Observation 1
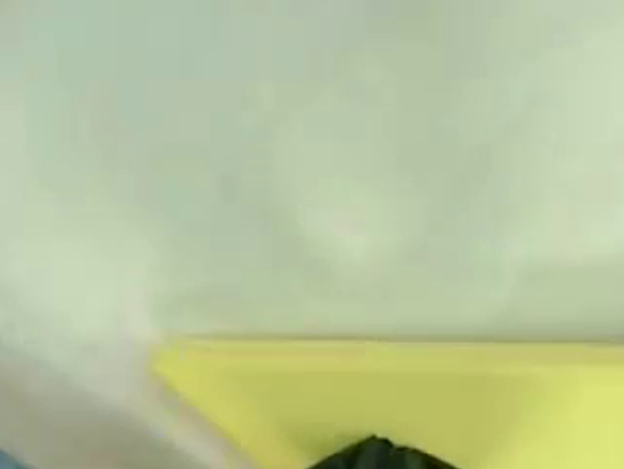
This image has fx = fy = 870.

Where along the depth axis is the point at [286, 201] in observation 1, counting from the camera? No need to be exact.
~115 millimetres

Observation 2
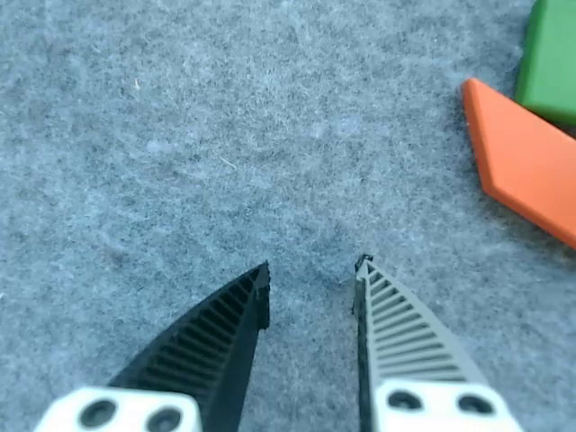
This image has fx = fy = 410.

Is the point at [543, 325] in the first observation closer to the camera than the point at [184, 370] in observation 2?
No

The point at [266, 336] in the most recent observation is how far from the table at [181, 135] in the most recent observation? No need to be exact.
~71 millimetres

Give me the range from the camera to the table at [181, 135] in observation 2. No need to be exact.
~135 millimetres

